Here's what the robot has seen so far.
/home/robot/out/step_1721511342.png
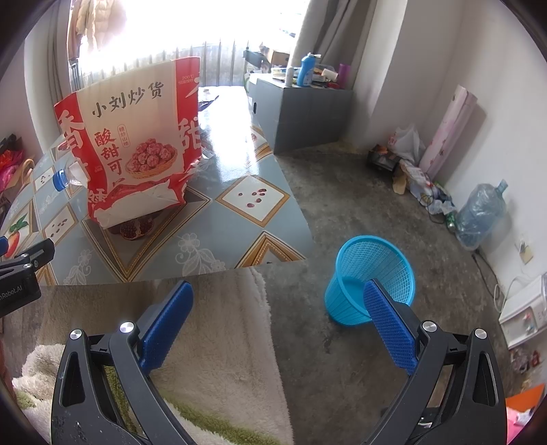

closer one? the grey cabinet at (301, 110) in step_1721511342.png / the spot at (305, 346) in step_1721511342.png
The spot at (305, 346) in step_1721511342.png is nearer the lens.
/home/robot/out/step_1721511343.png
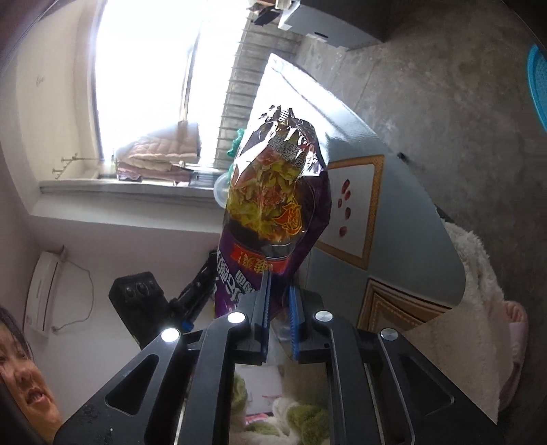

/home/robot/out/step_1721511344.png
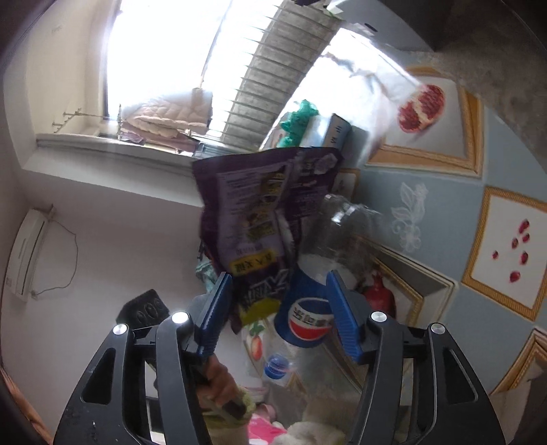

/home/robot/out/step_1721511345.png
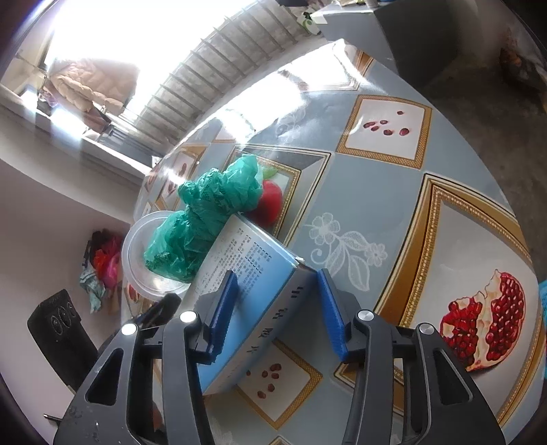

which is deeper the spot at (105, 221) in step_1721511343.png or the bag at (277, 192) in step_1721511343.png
Farther: the spot at (105, 221) in step_1721511343.png
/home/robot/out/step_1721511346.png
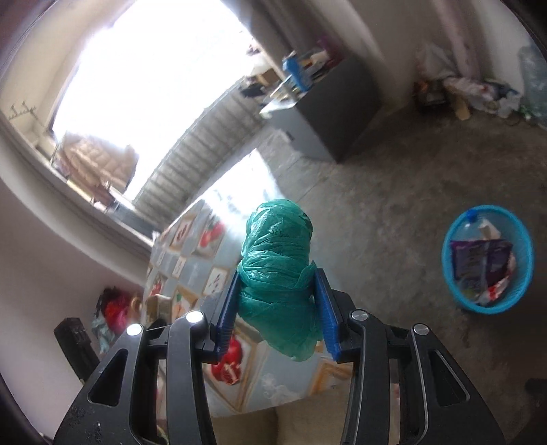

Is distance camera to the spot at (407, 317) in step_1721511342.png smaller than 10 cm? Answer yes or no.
Yes
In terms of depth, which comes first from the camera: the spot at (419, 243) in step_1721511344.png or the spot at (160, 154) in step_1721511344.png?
I'd say the spot at (419, 243) in step_1721511344.png.
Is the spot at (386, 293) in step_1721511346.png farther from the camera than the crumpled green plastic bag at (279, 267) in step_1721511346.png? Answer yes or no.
Yes
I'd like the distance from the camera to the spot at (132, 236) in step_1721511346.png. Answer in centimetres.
The depth is 121.7 cm.
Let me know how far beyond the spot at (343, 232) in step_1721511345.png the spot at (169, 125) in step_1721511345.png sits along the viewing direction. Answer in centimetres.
171.8 cm more distance.
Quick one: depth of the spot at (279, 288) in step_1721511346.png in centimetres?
I'd say 10.3 cm.
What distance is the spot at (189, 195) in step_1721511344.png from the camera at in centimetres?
I'd estimate 130.1 cm.
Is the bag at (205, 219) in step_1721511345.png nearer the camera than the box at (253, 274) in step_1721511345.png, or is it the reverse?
It looks like the box is nearer.
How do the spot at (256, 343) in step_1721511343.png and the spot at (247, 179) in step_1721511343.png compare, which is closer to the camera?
The spot at (256, 343) in step_1721511343.png.
